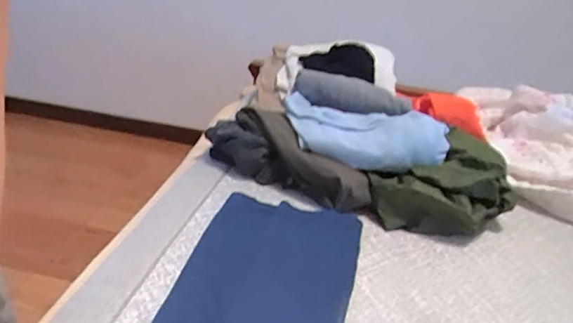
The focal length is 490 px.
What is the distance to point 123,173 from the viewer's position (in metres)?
1.90

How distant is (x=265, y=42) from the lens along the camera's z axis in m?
1.58

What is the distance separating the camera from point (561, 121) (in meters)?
0.95

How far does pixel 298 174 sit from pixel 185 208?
0.18 meters

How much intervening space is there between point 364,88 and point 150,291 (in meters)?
0.53

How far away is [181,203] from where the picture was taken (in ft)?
2.39

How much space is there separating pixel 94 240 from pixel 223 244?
110.2cm

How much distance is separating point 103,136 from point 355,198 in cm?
153.6

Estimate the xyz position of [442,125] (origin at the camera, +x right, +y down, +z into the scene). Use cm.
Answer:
(26.1, -6.1, 81.7)

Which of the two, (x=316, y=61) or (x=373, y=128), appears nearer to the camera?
(x=373, y=128)

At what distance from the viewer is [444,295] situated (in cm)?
57.9

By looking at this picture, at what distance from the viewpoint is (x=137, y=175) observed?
6.232 feet

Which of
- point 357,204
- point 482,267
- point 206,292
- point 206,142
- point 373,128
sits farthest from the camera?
point 206,142

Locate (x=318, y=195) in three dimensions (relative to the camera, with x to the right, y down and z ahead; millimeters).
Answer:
(48, 52, 737)

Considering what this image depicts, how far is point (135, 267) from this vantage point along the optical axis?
569 millimetres

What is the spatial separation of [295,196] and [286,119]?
148mm

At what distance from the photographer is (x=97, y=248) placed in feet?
5.07

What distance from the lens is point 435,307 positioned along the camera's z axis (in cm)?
56.3

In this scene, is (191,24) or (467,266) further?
(191,24)

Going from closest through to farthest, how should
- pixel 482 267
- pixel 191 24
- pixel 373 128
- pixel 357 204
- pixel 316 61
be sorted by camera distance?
1. pixel 482 267
2. pixel 357 204
3. pixel 373 128
4. pixel 316 61
5. pixel 191 24

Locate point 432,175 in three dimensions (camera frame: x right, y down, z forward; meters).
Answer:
(0.216, 0.021, 0.721)

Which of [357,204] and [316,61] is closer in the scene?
[357,204]

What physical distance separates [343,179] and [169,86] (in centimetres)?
118.5
